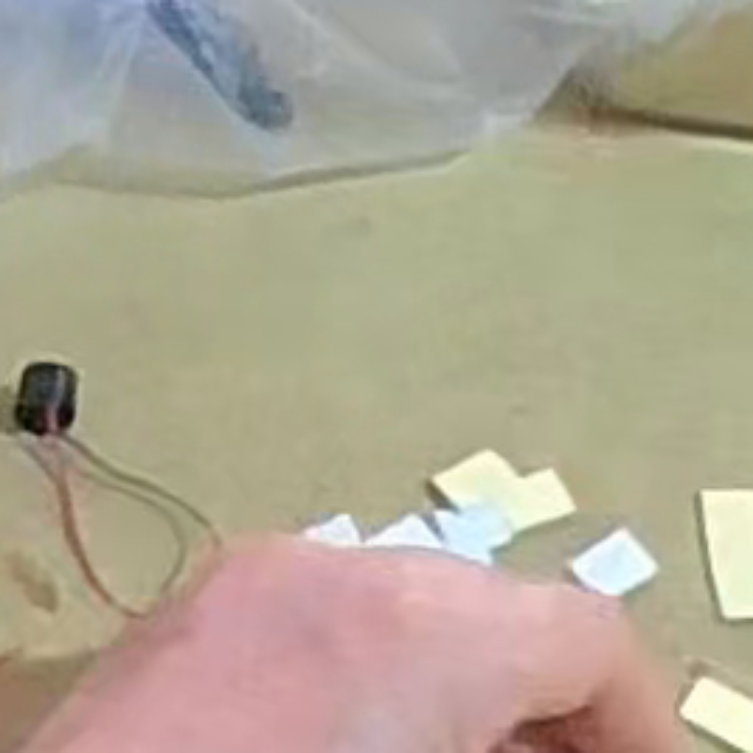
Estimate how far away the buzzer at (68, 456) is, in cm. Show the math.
Endpoints: (11, 392), (182, 581)
Real size ≈ 4.9 cm
Size in pixels = √((182 - 11)² + (581 - 392)²) = 255 px
Focal length ≈ 2000 px
Distance from the camera = focal length · real size / size in pixels = 2000 · 4.9 / 255 = 38.4 cm
